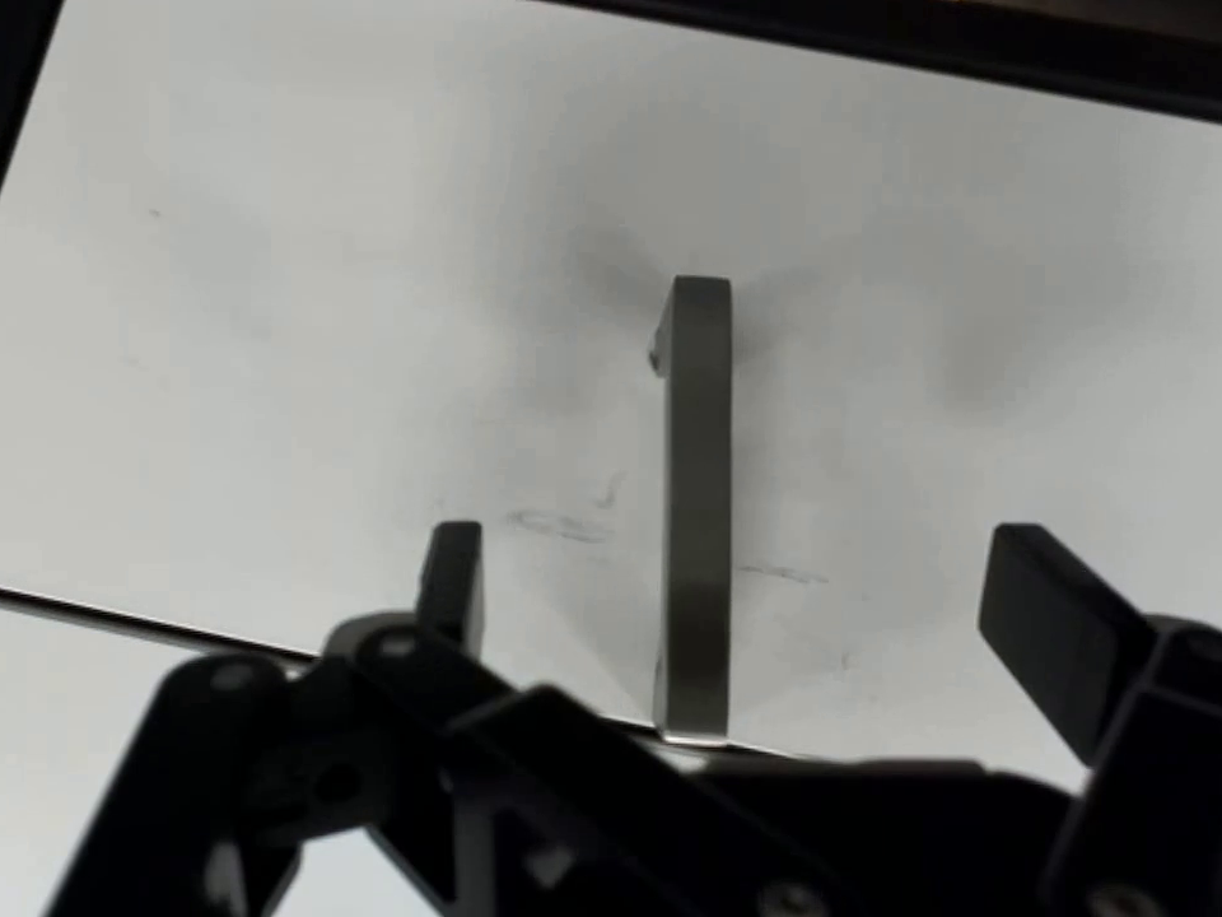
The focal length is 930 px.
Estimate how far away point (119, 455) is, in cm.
20.9
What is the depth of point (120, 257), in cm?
21.8
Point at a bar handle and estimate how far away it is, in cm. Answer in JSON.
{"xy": [699, 510], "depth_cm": 17.9}
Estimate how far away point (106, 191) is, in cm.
22.1
